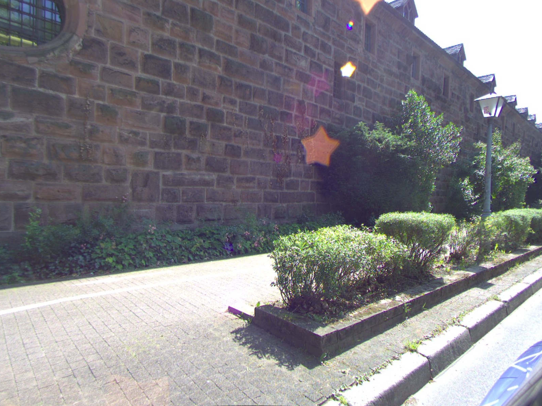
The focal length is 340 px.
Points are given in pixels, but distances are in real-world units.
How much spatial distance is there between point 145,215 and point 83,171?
1535mm

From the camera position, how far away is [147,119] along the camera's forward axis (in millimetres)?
7150

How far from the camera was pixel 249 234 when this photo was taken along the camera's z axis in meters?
7.58

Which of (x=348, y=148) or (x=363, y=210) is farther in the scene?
(x=363, y=210)

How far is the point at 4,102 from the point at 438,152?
1285cm

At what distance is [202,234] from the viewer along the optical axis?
7312 millimetres

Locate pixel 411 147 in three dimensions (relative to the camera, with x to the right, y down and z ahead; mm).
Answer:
(4719, -1812, 11605)

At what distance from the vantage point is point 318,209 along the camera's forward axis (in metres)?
11.5

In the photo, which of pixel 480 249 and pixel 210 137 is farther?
pixel 210 137

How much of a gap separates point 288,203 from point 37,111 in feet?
22.5

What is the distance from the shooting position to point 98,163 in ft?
21.3

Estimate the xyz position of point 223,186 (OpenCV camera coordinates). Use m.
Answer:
(-1.24, -0.41, 8.69)

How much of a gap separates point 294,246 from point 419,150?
22.8 feet

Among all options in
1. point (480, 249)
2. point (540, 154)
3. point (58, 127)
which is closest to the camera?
point (58, 127)

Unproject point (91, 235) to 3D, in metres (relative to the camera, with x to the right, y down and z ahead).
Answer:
(-3.10, 0.55, 5.64)

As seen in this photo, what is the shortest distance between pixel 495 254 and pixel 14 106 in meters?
9.40

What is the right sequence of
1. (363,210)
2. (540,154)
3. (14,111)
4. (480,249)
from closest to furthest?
(14,111), (480,249), (363,210), (540,154)

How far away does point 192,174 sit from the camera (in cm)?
804

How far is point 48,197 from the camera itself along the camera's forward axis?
5896 mm

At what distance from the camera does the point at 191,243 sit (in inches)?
262

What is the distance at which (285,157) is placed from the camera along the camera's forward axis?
33.7ft

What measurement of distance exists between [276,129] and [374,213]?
4.61 m

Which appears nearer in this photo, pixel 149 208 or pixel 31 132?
pixel 31 132
